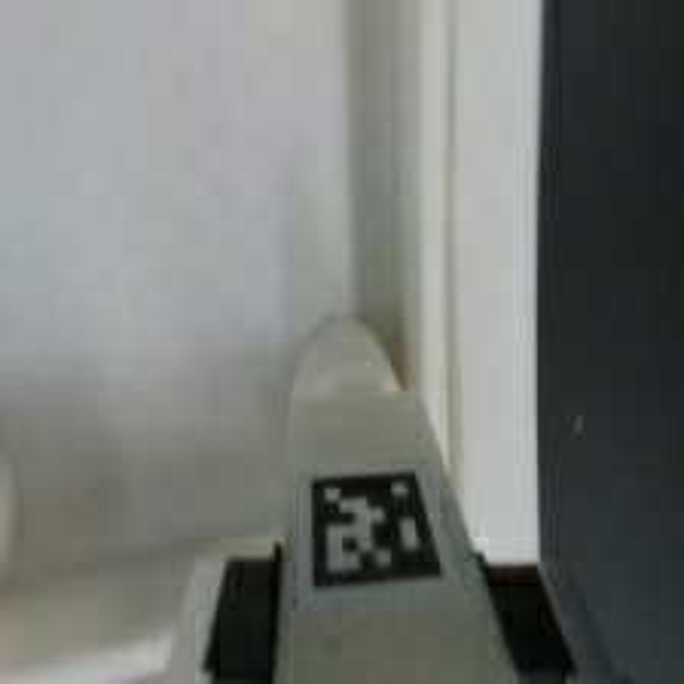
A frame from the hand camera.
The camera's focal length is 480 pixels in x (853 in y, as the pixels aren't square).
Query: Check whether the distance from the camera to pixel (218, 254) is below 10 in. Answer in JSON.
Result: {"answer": true}
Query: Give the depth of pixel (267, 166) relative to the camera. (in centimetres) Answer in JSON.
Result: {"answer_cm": 13.8}
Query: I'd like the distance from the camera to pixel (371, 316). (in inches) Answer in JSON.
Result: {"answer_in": 5.8}
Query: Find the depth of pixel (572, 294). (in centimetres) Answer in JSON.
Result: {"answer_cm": 15.5}
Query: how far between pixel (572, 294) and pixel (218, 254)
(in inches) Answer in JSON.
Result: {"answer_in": 4.4}
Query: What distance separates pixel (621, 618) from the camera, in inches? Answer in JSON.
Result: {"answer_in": 6.9}
